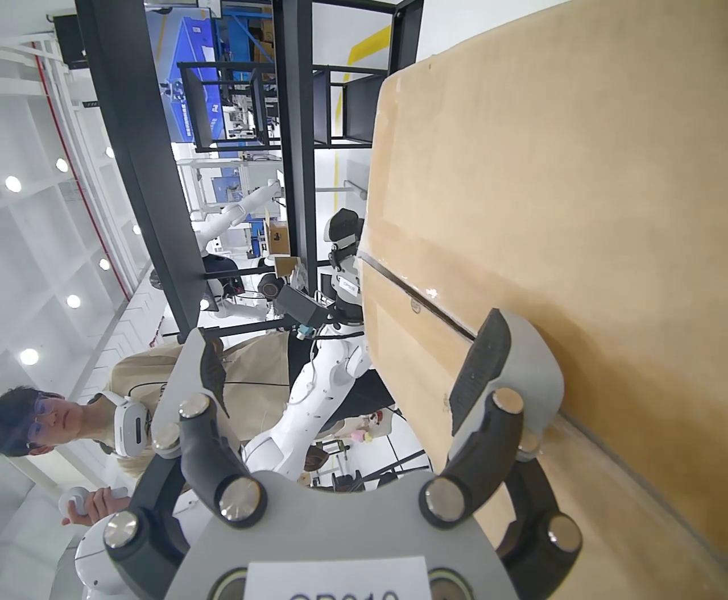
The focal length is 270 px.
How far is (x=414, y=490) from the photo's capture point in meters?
0.060

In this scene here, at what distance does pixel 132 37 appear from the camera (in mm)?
503

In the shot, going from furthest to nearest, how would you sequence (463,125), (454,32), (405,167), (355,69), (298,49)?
(355,69) → (298,49) → (454,32) → (405,167) → (463,125)

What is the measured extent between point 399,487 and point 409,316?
11.5cm

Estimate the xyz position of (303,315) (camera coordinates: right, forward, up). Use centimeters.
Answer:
(-6.6, 34.9, -2.1)

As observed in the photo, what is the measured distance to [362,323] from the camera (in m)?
0.440

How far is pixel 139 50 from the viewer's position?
541 millimetres

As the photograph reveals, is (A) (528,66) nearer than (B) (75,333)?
Yes

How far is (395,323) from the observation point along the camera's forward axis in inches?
7.44

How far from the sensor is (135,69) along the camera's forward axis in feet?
1.694

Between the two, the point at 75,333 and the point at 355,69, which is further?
the point at 75,333

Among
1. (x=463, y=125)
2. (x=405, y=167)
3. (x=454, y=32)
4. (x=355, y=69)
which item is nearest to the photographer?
(x=463, y=125)

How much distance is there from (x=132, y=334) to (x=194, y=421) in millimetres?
5114

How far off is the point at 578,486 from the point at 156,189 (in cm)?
77.5

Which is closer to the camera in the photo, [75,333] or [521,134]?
[521,134]

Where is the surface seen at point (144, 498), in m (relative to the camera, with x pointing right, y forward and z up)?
(-0.055, 0.069, -0.051)

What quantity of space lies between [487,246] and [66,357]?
17.749 feet

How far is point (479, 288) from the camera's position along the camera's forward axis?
0.116 m

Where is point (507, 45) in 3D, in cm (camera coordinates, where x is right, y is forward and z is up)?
(5.3, 8.8, 8.9)

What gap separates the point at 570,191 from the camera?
0.083 meters

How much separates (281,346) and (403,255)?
2.521 feet

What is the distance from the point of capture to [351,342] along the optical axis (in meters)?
0.464
